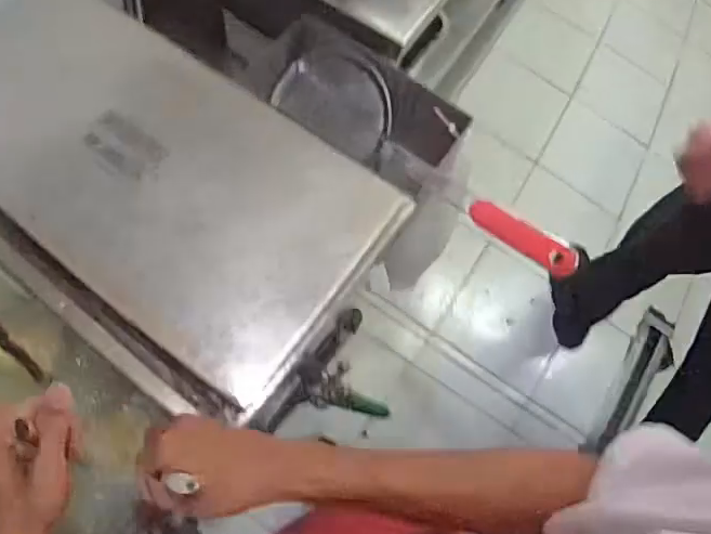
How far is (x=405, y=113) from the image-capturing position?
86.5 cm

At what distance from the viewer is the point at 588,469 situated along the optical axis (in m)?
0.441

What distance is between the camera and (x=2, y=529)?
14.77 inches

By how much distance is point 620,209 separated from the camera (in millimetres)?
1807

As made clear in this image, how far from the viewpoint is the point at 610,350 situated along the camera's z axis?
1.631 m

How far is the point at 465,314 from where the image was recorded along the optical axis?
165.1 cm

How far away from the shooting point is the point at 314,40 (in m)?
0.885

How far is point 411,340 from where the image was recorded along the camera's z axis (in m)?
1.619

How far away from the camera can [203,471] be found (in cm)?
46.9
